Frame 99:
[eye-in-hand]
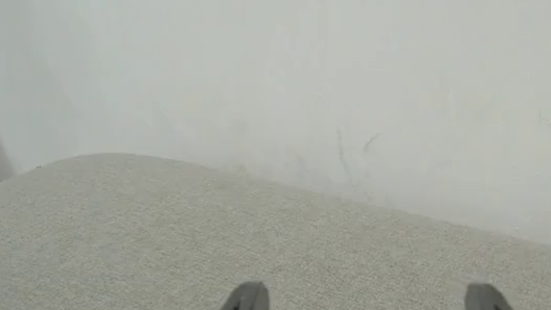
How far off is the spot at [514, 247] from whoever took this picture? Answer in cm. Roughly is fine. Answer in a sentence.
The range from the camera to the spot at [514, 247] is 35 cm.
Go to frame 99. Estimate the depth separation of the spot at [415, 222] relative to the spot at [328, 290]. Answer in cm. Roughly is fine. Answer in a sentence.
The difference in camera distance, the spot at [415, 222] minus the spot at [328, 290], is 8 cm.
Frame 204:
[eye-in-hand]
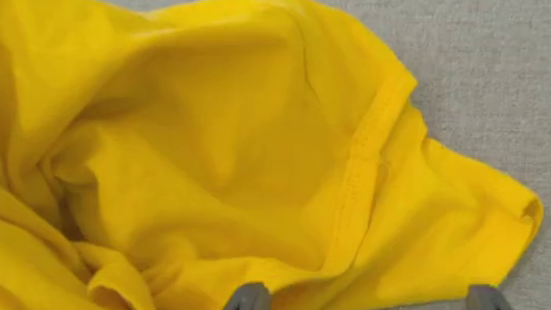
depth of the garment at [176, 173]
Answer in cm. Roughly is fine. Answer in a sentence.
The depth at the garment at [176, 173] is 16 cm.
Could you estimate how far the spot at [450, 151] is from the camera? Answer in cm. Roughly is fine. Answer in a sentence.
In camera coordinates, the spot at [450, 151] has a depth of 18 cm.
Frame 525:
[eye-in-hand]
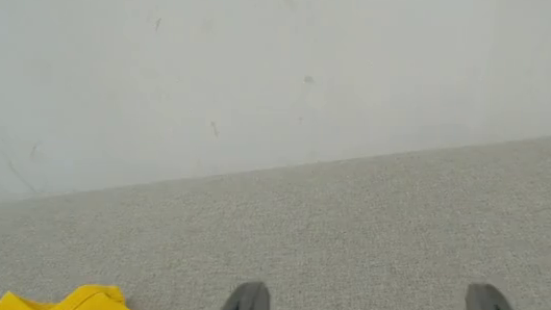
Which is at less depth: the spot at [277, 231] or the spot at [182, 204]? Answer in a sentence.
Of the spot at [182, 204] and the spot at [277, 231], the one nearer the lens is the spot at [277, 231].
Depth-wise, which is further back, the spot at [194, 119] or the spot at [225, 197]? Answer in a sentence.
Between the spot at [194, 119] and the spot at [225, 197], the one lying at greater depth is the spot at [194, 119].
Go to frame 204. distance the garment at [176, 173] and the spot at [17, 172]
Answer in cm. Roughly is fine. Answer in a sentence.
Measured in 3D, the distance from the garment at [176, 173] to the spot at [17, 172] is 4 cm.
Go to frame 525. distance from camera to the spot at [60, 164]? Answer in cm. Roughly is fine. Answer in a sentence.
Seen from the camera, the spot at [60, 164] lies at a depth of 71 cm.
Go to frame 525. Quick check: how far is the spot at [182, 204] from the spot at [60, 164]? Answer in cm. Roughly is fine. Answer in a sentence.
The actual distance between the spot at [182, 204] and the spot at [60, 164] is close to 31 cm.
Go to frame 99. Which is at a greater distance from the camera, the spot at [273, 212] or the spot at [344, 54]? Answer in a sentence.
Of the pair the spot at [273, 212] and the spot at [344, 54], the one farther out is the spot at [344, 54].
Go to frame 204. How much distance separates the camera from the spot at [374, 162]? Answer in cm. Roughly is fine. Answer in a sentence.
The picture puts the spot at [374, 162] at a depth of 17 cm.
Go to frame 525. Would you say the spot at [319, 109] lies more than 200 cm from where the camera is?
no
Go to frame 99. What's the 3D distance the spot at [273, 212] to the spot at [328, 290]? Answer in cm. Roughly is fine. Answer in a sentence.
The Euclidean distance from the spot at [273, 212] to the spot at [328, 290] measures 12 cm.
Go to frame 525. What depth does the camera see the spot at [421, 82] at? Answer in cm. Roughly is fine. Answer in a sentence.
From the lens, the spot at [421, 82] is about 62 cm away.
